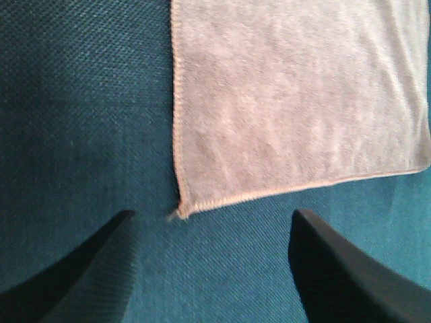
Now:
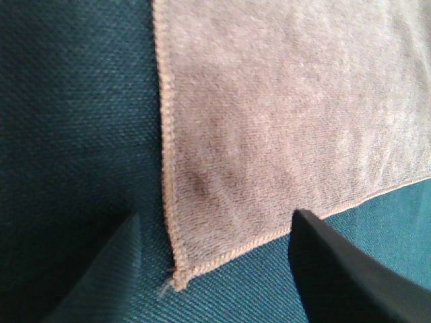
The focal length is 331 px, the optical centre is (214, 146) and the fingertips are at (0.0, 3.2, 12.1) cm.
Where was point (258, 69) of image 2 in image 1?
[246, 62]
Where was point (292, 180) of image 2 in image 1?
[273, 152]
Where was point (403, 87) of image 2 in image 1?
[370, 91]
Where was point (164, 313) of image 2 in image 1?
[171, 238]
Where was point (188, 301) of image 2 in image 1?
[189, 233]
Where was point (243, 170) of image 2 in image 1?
[234, 137]
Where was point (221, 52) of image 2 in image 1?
[218, 46]
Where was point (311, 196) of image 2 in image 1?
[289, 168]
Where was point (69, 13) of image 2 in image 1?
[116, 11]
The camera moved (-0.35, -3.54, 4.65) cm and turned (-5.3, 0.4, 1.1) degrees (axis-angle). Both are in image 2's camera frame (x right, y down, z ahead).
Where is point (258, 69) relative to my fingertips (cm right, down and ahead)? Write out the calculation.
Same point in image 1: (246, 62)
Lens distortion: small
Without the rotation = (246, 62) rotated by (5.3, -0.4, -1.1) degrees = (243, 28)
Parallax in y = 28 - 69 = -41 px
Pixels from centre = 28 - 146 = -118 px
Depth = (focal length * move down - pixels from centre * move ahead) / parallax = (331 * (-3.54) - (-118) * 4.65) / (-41) = (-1171.74 - (-548.7)) / (-41) = -623.04 / (-41) = 15.2 cm
Right of the camera = (x - centre x) * depth / focal length = (258 - 214) * 15.2 / 331 = 2.0 cm
Down from the camera = (y - centre y) * depth / focal length = (69 - 146) * 15.2 / 331 = -3.5 cm
From the fingertips = (right, down, depth) - fingertips = (2.0, -3.5, 15.2) - (0.0, 3.2, 12.1) = (2.0, -6.7, 3.1) cm
Between the fingers? no
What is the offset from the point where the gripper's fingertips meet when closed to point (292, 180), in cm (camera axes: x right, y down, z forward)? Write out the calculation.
Same point in image 1: (273, 152)
Lens distortion: small
Without the rotation = (273, 152) rotated by (5.3, -0.4, -1.1) degrees = (271, 120)
Parallax in y = 120 - 180 = -60 px
Pixels from centre = 120 - 146 = -26 px
Depth = (focal length * move down - pixels from centre * move ahead) / parallax = (331 * (-3.54) - (-26) * 4.65) / (-60) = (-1171.74 - (-120.9)) / (-60) = -1050.84 / (-60) = 17.5 cm
Right of the camera = (x - centre x) * depth / focal length = (292 - 214) * 17.5 / 331 = 4.1 cm
Down from the camera = (y - centre y) * depth / focal length = (180 - 146) * 17.5 / 331 = 1.8 cm
From the fingertips = (right, down, depth) - fingertips = (4.1, 1.8, 17.5) - (0.0, 3.2, 12.1) = (4.1, -1.4, 5.4) cm
Between the fingers? no
